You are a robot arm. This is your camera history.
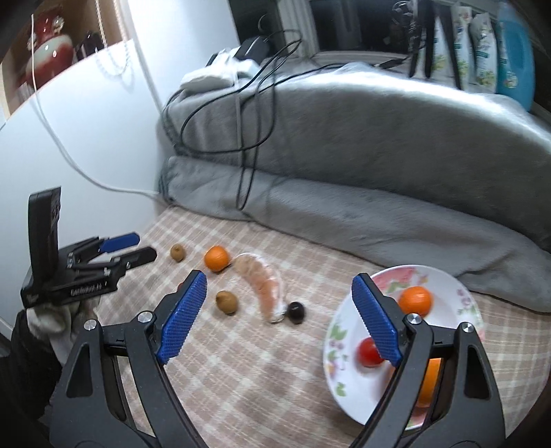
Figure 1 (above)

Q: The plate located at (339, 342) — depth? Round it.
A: 7 inches
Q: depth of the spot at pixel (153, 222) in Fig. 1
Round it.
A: 17 inches
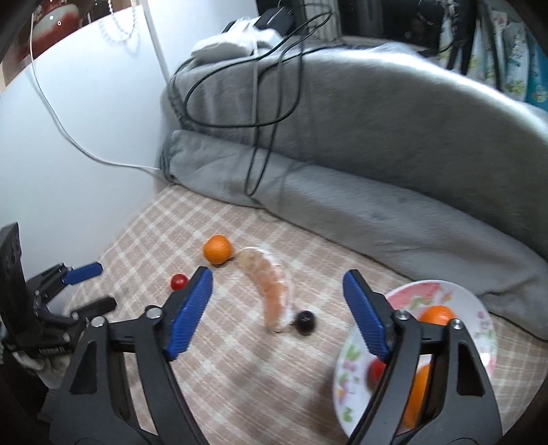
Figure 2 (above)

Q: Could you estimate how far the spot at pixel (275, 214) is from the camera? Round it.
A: 12 inches
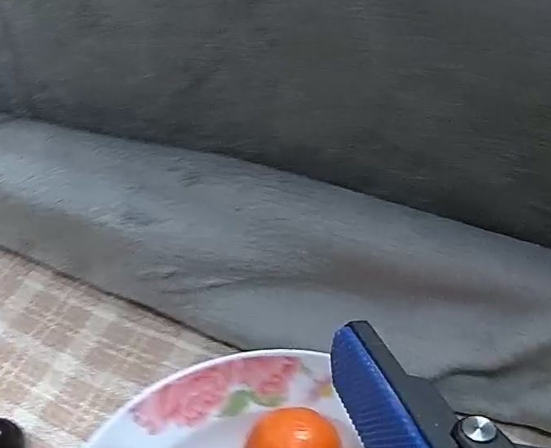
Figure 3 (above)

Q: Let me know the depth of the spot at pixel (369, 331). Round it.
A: 4 inches
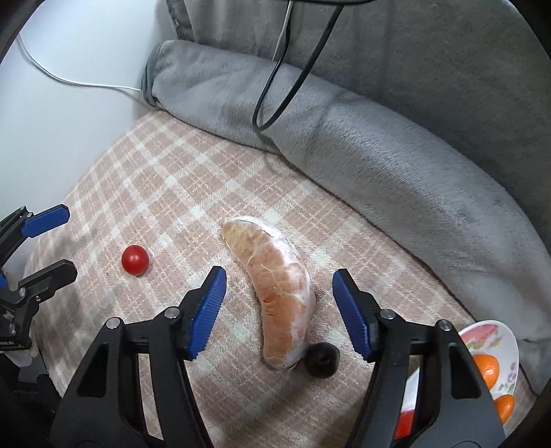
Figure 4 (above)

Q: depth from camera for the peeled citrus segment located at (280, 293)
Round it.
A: 5 inches
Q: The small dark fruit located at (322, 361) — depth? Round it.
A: 4 inches
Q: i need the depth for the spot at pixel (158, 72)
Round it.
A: 8 inches
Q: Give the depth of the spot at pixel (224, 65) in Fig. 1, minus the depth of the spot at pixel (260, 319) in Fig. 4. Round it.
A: 6 inches
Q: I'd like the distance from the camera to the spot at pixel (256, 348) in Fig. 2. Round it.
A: 7 inches
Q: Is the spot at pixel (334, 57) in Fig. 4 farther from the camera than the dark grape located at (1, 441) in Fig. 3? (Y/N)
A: N
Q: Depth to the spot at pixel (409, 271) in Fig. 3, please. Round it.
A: 9 inches
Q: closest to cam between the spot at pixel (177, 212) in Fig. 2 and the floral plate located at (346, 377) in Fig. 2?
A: The floral plate located at (346, 377) in Fig. 2
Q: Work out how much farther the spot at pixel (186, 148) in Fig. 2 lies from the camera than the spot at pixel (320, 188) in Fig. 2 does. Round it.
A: 5 inches
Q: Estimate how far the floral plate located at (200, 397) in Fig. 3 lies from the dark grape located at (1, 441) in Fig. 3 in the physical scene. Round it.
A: 4 inches
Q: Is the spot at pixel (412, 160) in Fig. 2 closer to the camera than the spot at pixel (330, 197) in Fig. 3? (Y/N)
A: Y
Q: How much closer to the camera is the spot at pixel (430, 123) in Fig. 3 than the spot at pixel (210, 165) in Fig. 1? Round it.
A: 7 inches
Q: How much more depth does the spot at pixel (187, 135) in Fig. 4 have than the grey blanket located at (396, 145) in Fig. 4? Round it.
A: 4 inches
